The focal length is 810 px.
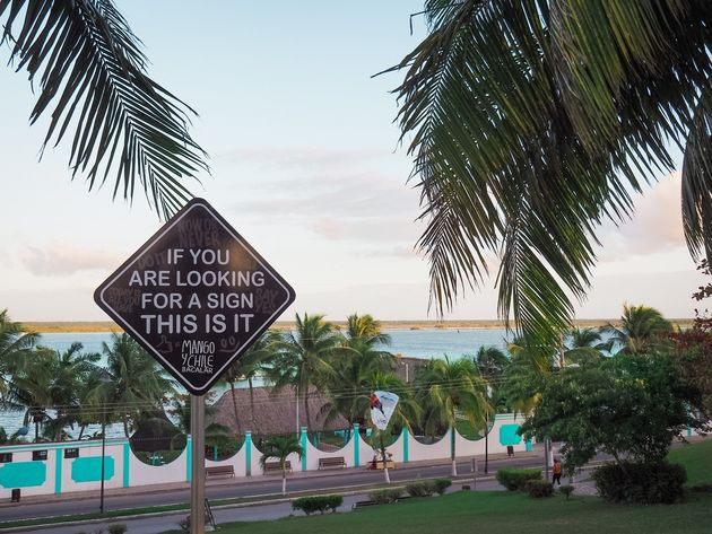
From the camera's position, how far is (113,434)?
63.2 meters

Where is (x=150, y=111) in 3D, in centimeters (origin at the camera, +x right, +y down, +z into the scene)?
(-76, -58, 301)

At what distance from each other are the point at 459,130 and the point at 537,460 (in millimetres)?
42255

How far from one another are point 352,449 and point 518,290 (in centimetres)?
3878

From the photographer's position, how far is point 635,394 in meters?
20.1

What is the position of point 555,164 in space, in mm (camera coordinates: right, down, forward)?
(993, -512, 4027)

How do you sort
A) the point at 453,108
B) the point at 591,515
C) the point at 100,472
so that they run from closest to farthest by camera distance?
the point at 453,108 → the point at 591,515 → the point at 100,472

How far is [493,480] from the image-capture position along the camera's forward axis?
35969 mm

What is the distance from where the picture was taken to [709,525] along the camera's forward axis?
54.1 feet

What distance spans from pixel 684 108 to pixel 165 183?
255 centimetres

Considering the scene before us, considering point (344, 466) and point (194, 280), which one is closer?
point (194, 280)

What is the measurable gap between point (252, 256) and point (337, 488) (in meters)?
32.6

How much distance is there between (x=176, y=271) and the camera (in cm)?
274

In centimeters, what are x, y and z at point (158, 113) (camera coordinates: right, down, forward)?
(-73, -57, 300)

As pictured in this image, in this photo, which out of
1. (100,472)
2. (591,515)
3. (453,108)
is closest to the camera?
(453,108)

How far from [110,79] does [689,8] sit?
2601mm

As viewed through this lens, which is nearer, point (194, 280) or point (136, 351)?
point (194, 280)

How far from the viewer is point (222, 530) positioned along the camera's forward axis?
23.2m

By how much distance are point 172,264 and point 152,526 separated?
84.4ft

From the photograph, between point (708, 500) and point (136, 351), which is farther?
point (136, 351)

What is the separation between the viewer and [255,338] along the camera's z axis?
2.80 m

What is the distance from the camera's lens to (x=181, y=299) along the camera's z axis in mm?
2742

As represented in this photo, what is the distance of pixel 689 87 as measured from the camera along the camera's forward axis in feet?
13.0
